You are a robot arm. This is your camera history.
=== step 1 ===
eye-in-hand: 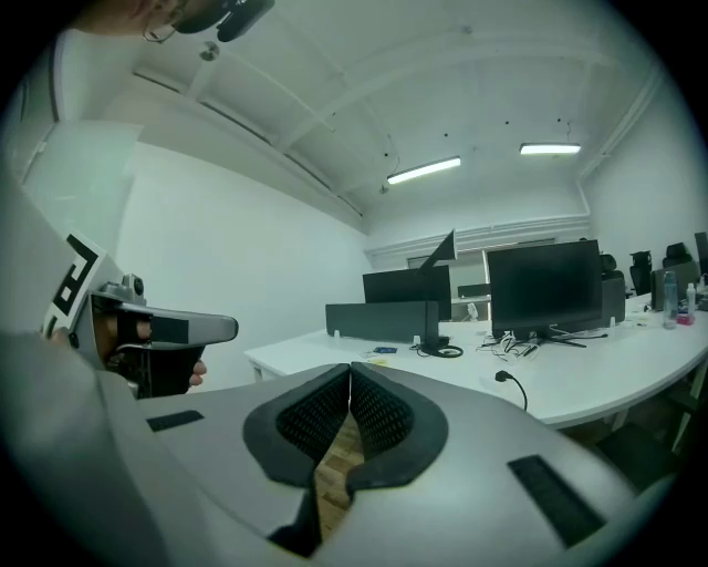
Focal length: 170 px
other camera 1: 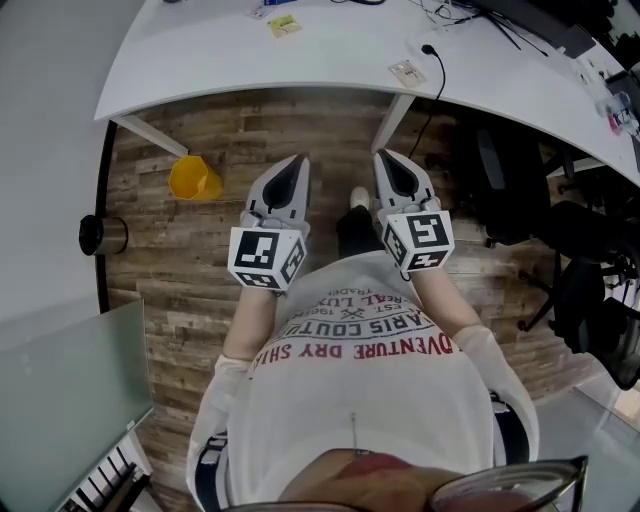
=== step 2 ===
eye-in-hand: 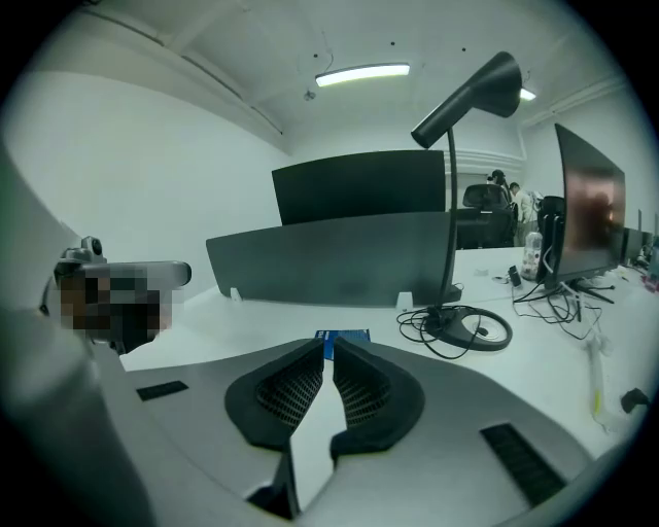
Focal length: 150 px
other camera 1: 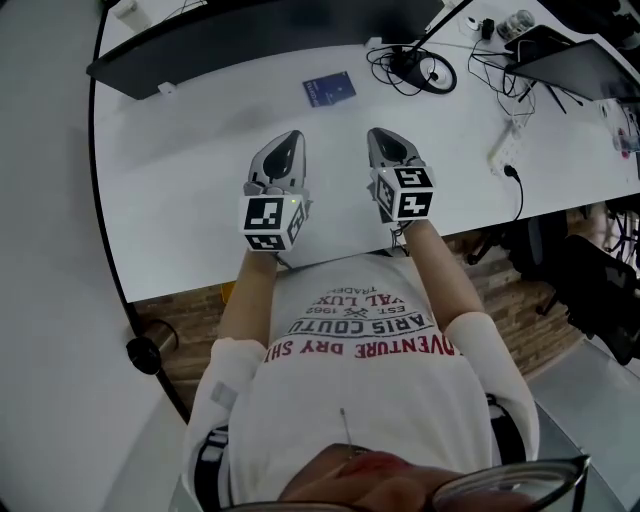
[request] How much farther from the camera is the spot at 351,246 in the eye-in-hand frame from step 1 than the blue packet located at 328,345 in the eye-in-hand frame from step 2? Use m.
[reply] 3.30 metres
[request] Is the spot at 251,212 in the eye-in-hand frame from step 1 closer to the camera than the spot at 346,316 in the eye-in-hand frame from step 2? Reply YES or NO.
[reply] NO
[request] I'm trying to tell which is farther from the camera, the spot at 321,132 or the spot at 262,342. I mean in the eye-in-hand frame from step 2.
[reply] the spot at 321,132
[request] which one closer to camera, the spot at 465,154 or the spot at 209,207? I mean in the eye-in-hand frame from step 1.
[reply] the spot at 209,207
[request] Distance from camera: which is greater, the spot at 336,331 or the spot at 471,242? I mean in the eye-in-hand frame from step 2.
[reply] the spot at 471,242
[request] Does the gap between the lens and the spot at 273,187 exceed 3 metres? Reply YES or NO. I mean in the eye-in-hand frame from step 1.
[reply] NO
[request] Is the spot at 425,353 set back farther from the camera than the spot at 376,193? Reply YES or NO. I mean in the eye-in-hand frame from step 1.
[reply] NO
